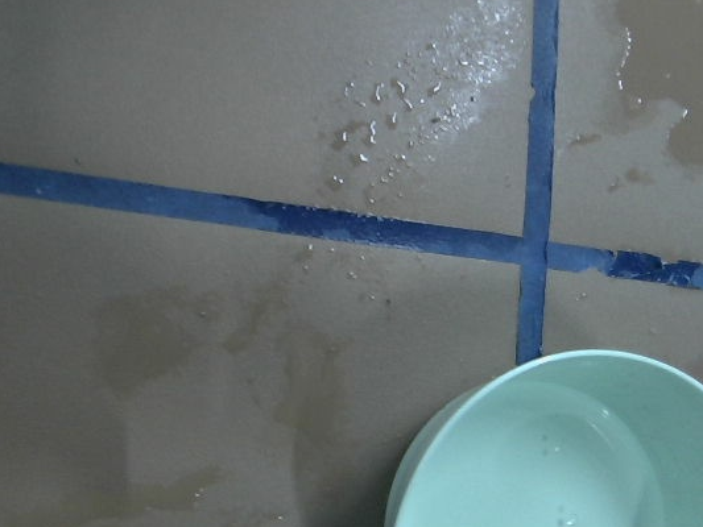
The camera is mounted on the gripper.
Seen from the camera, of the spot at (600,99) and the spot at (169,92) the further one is the spot at (600,99).
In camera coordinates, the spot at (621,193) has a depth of 230 millimeters.
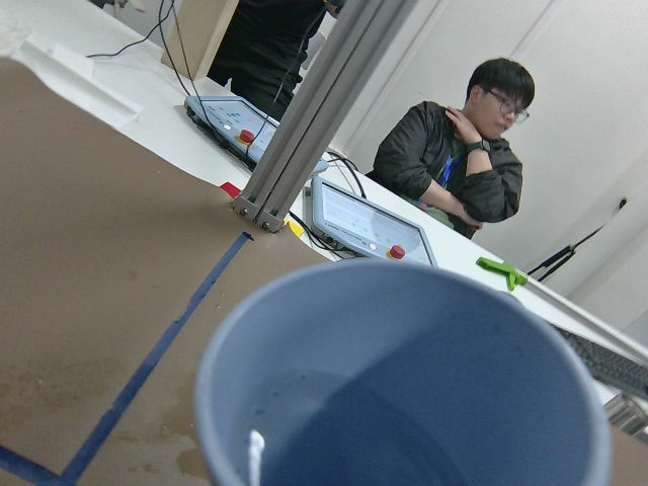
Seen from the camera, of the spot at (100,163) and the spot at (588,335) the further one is the spot at (588,335).
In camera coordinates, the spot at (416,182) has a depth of 1460 millimeters.
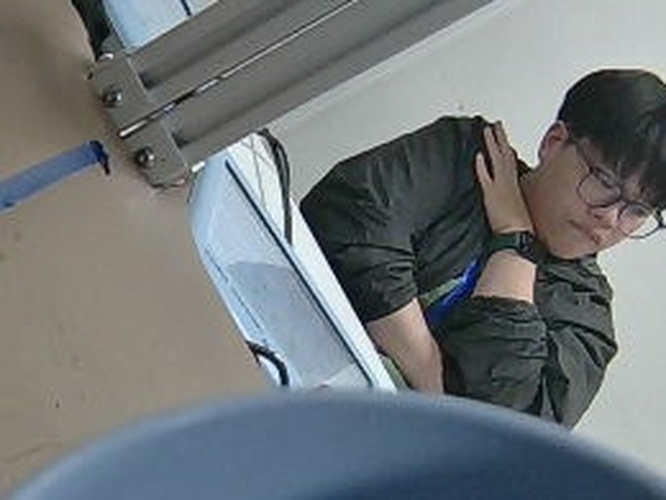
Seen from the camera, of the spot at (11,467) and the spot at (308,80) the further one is the spot at (308,80).
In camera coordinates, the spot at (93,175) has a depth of 535 millimeters.
